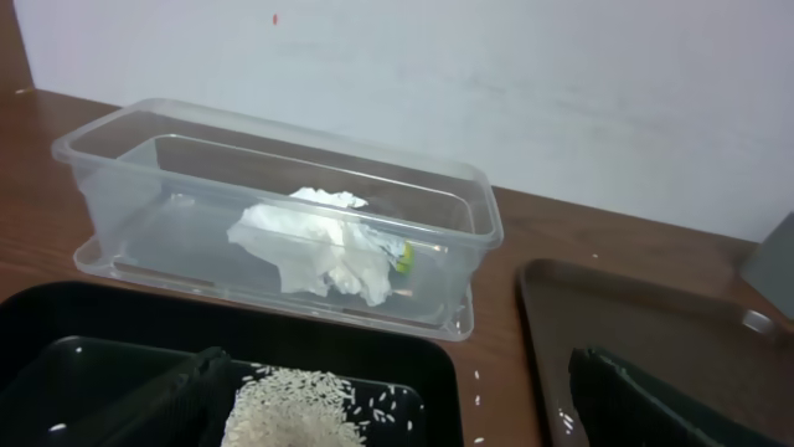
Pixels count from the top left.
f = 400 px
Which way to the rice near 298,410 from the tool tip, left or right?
left

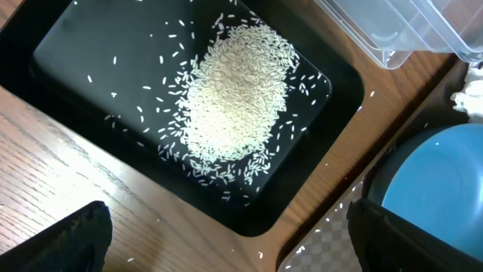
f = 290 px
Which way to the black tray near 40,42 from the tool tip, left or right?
left

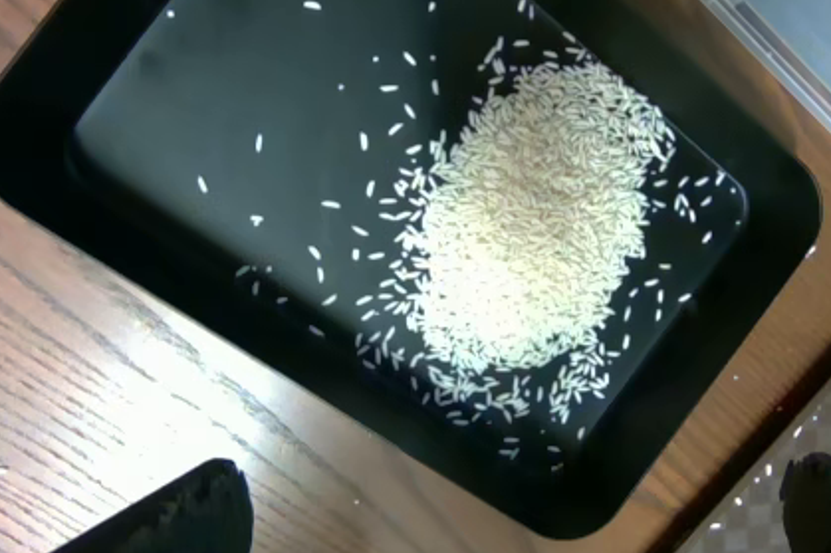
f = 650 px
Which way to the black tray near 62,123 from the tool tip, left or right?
left

